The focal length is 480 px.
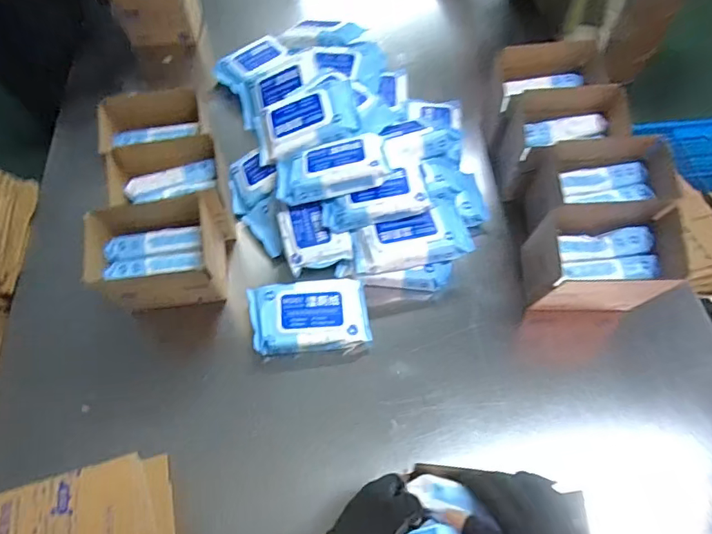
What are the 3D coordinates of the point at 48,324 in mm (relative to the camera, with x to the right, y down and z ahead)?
(-490, 92, 752)

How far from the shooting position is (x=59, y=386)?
728 millimetres

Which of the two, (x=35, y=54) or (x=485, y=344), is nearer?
(x=485, y=344)

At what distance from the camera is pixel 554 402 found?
2.400 ft

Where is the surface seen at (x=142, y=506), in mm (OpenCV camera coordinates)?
(-254, 285, 567)

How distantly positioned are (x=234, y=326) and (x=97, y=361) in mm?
221

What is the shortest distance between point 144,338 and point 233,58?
0.69m

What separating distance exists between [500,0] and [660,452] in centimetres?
113.1

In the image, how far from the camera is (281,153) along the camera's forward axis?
83.6 centimetres

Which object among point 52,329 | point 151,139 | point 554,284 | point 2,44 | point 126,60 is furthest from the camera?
point 126,60

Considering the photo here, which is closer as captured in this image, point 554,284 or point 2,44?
point 554,284

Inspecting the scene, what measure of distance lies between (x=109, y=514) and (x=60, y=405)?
26.3cm

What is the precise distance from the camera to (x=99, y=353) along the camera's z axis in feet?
2.51

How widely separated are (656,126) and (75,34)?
167.8 cm

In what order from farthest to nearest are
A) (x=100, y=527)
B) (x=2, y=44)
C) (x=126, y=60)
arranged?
(x=126, y=60)
(x=2, y=44)
(x=100, y=527)

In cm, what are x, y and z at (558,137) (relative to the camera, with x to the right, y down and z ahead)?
(36.0, -23.2, 87.5)

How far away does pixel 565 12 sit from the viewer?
1236 mm

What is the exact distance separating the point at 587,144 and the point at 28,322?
0.96m

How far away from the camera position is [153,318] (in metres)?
0.82

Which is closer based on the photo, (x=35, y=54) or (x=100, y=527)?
(x=100, y=527)

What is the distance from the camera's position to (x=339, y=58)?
1.02m

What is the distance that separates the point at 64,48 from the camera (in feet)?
4.01

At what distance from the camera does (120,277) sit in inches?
27.32
